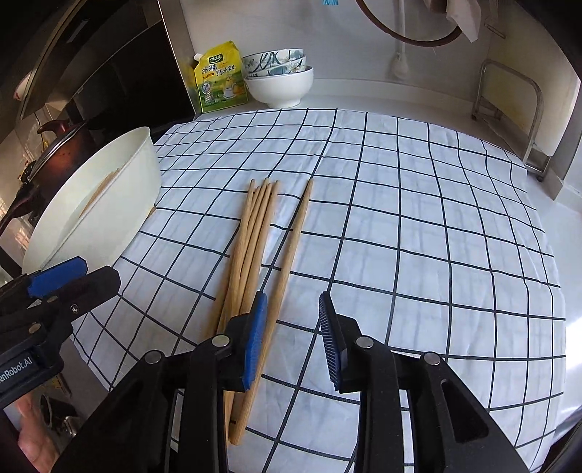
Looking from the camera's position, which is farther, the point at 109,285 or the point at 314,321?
the point at 314,321

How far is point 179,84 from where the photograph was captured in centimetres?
36.8

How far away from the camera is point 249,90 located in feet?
1.122

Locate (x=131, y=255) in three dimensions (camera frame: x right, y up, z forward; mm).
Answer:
(-181, -8, 205)

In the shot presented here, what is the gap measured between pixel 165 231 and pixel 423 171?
0.301 metres

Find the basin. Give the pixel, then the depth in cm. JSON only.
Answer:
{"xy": [120, 204], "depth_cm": 17.4}

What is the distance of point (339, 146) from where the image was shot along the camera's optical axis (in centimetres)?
26.3

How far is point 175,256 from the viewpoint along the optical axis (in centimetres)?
19.3

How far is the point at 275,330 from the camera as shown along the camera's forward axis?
14.4 centimetres

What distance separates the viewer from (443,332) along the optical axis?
4.78 inches

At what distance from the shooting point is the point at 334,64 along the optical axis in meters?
0.355

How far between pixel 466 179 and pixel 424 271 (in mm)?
160

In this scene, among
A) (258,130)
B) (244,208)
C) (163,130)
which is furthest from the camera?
(163,130)

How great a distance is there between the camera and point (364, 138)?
26.6 cm

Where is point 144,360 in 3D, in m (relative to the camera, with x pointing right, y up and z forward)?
(-0.053, -0.040, 0.060)

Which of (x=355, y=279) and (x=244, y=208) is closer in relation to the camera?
(x=355, y=279)

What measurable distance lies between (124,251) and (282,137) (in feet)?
0.853

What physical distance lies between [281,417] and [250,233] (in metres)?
0.144

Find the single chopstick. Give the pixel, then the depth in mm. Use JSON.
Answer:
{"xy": [292, 247], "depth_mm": 178}
